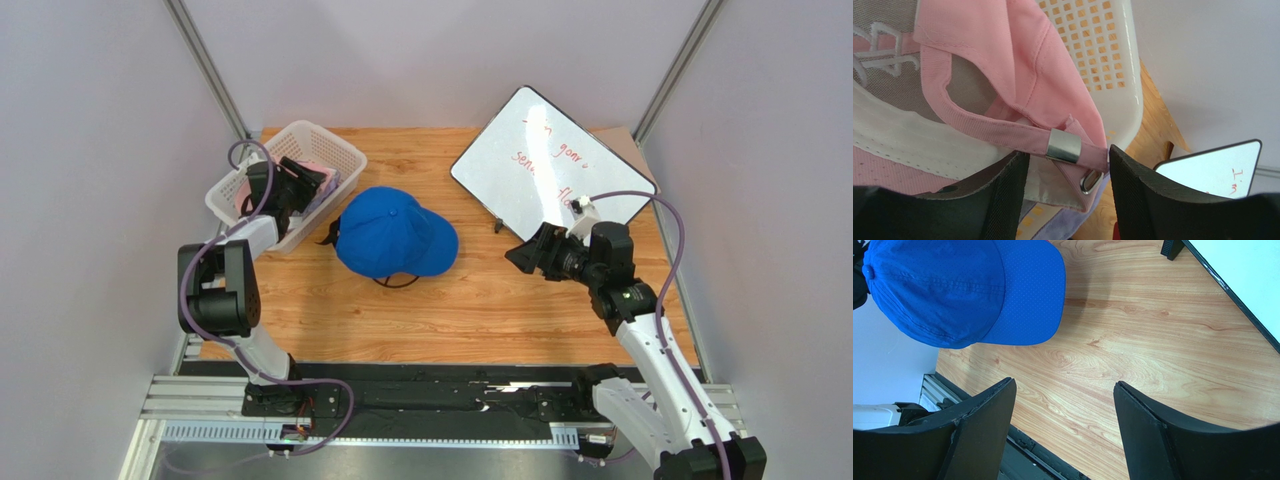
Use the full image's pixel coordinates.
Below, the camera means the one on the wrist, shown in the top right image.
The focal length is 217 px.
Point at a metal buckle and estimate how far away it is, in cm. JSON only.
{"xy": [1063, 146], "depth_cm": 12.8}
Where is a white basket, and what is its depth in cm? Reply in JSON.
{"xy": [1104, 55], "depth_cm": 24.0}
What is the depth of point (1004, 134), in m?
0.125
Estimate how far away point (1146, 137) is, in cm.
53.1
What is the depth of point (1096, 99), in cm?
26.4
